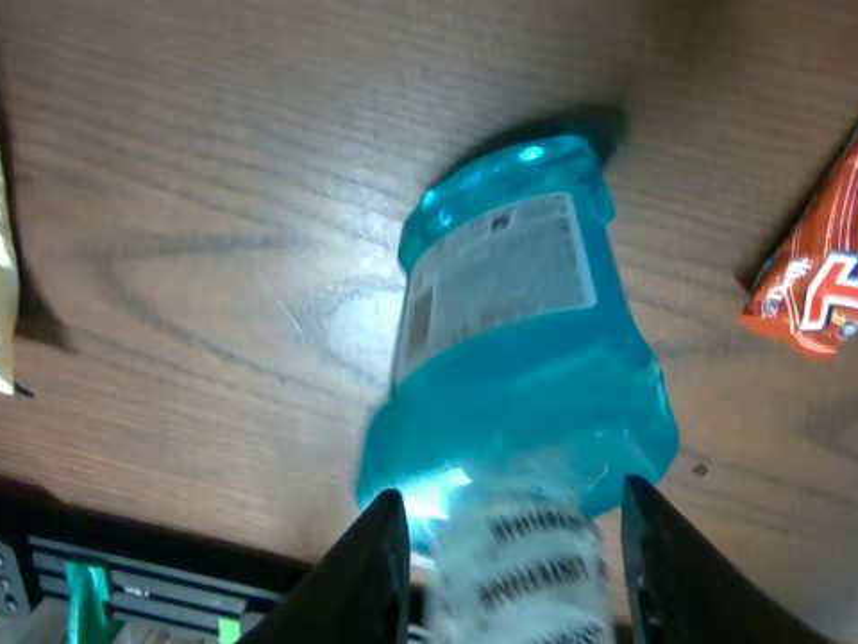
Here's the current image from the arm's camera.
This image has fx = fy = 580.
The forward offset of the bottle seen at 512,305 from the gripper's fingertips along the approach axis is 6.2 centimeters.
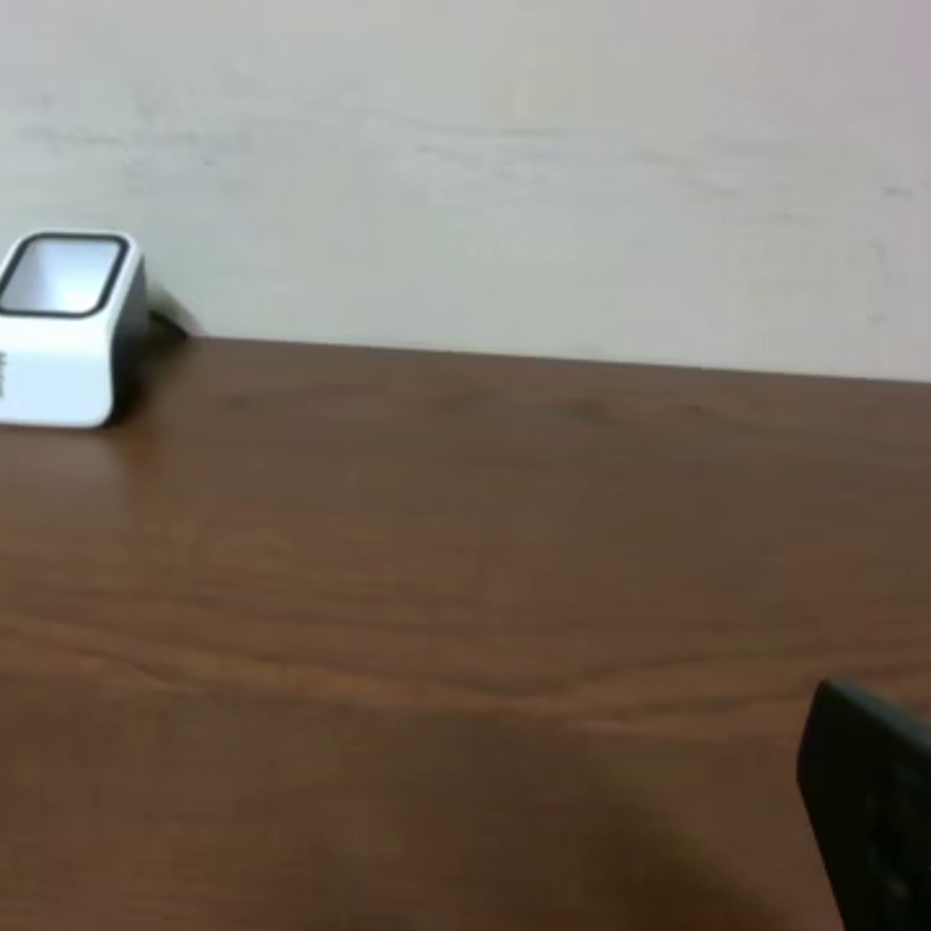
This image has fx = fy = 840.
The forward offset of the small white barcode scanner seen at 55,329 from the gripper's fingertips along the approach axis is 39.0 centimeters.
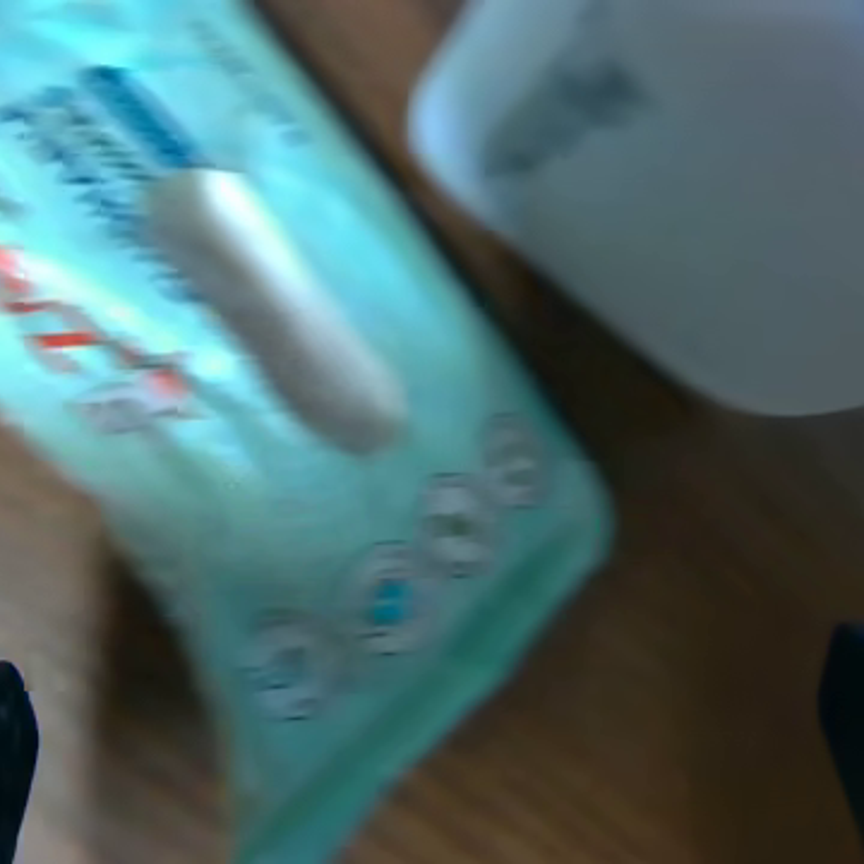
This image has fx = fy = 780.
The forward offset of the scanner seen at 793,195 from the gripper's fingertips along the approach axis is 2.9 centimeters.
